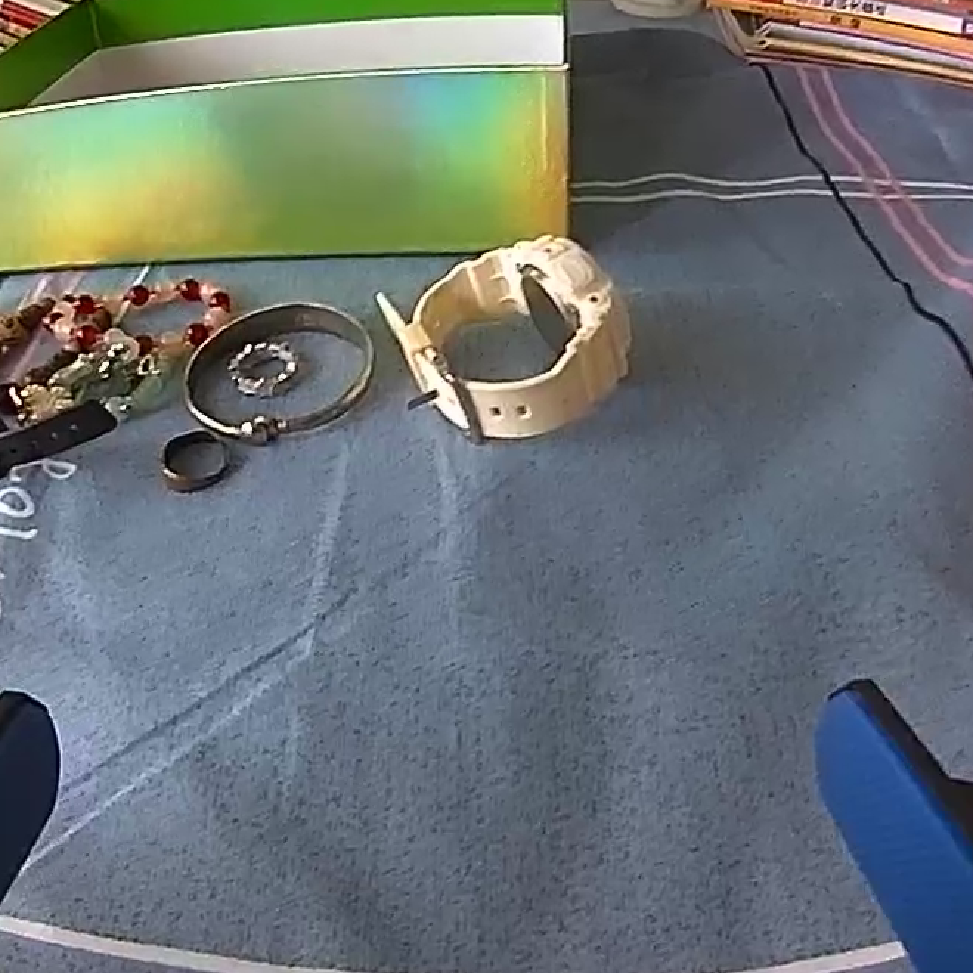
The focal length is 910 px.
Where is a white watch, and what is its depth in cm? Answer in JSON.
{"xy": [492, 285], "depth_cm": 28.1}
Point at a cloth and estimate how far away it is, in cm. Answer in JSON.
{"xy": [442, 879], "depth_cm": 16.0}
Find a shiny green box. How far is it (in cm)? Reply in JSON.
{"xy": [344, 105], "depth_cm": 29.3}
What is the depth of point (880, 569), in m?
0.207
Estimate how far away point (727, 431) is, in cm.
25.1
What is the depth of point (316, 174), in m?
0.312
